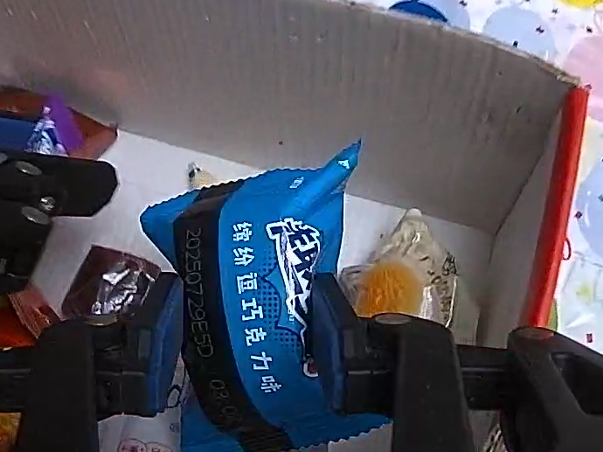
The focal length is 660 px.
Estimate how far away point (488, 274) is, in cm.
24.1
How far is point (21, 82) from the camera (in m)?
0.297
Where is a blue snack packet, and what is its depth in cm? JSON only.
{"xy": [244, 246], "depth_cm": 14.3}
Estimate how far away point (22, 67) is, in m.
0.283
